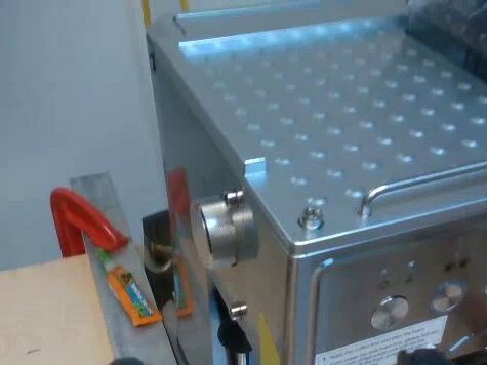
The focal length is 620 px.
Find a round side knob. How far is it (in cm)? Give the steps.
Pixel: (224, 231)
Endpoints: (216, 197), (230, 265)
Apparent span = √((230 - 216)² + (265 - 197)²) = 69 px
Physical span ≈ 3.6 cm
Distance = focal length · physical span / apparent span = 620 · 3.6 / 69 = 32.3 cm
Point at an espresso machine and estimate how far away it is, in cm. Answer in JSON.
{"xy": [377, 195], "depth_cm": 24.7}
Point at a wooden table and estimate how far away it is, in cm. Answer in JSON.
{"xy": [8, 338], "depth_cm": 63.2}
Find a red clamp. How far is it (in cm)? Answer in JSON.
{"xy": [80, 220], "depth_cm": 68.8}
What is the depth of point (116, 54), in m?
1.124
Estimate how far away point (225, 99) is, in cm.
32.5
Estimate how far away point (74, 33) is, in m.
1.079
